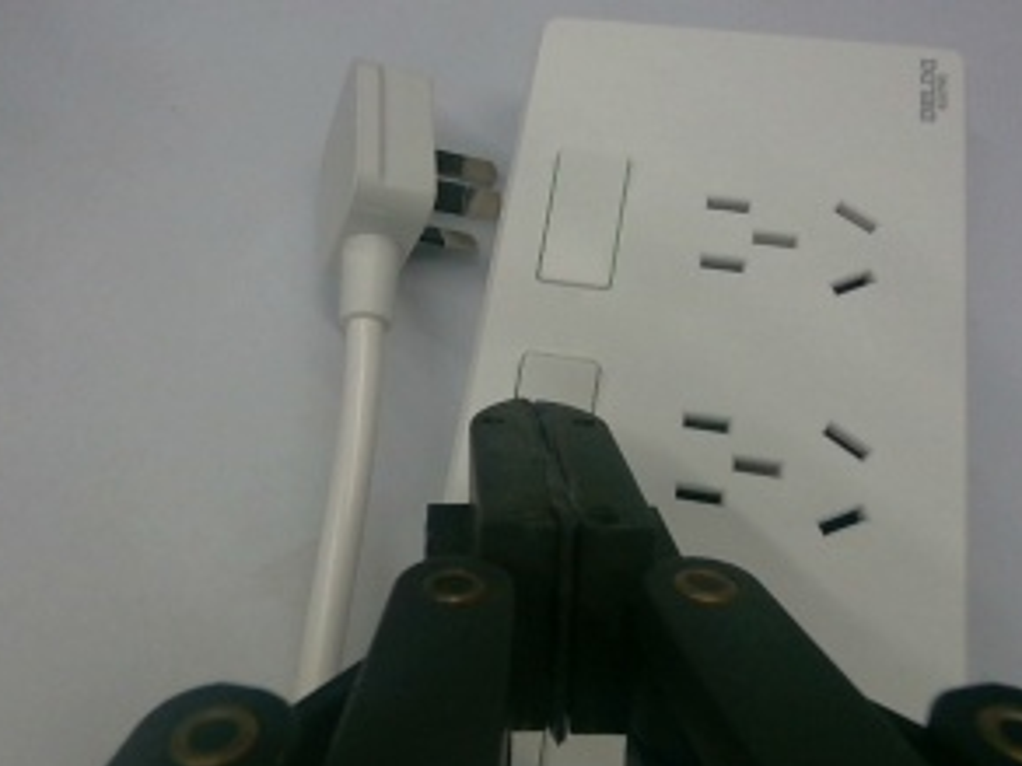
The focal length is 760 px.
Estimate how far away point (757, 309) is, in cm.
13.5
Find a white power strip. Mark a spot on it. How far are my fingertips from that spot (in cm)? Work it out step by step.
Where the fingertips would meet: at (523, 477), depth ≈ 11.2 cm
White power strip: at (726, 299), depth ≈ 13.6 cm
Ahead = object depth − fingertip depth = 13.6 − 11.2 = 2.4 cm
Right of the fingertips ≈ 3.8 cm
Down from the fingertips ≈ -3.0 cm
Total distance = √(ahead² + right² + down²) = √(2.4² + 3.8² + (-3.0)²) = 5.4 cm
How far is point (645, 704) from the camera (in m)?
0.073
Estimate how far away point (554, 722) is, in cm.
8.0
